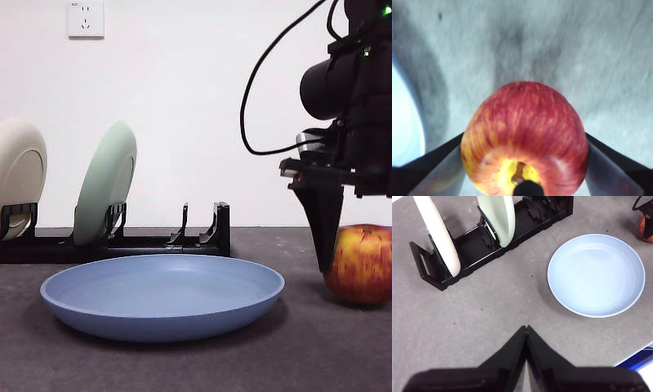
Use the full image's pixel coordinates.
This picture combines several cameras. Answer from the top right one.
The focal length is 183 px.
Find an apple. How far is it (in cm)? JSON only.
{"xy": [525, 130], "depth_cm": 7.9}
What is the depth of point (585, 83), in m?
0.139
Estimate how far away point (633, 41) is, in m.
0.124
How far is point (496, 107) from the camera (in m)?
0.086
